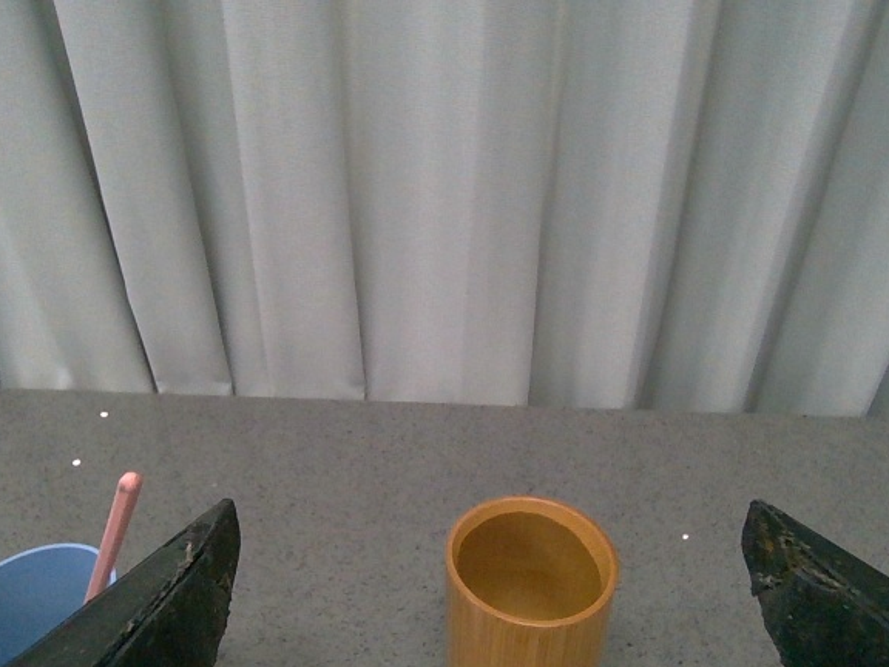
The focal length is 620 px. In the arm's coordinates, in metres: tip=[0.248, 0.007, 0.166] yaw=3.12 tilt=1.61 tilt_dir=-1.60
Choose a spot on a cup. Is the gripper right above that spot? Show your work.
Cup: pixel (531, 564)
Spot straight below the gripper: below the image
Gap right in the image ≈ 0.044 m
Gap up in the image ≈ 0.180 m
Image right, in the arm's axes = (cos(yaw), sin(yaw)) = (cos(3.12), sin(3.12)) = (-1.000, 0.022)
Image up, in the arm's axes = (-sin(yaw), cos(yaw)) = (-0.022, -1.000)
Move = gap right × image right + gap up × image up = 0.044 × (-1.000, 0.022) + 0.180 × (-0.022, -1.000) = (-0.048, -0.179) m
New position = tip + move = (0.248, 0.007) + (-0.048, -0.179) = (0.200, -0.172) m
Distance to move = √((-0.048)² + (-0.179)²) = 0.185 m
Lined up (within 0.02 m)? 0.185 ≥ 0.02, so no
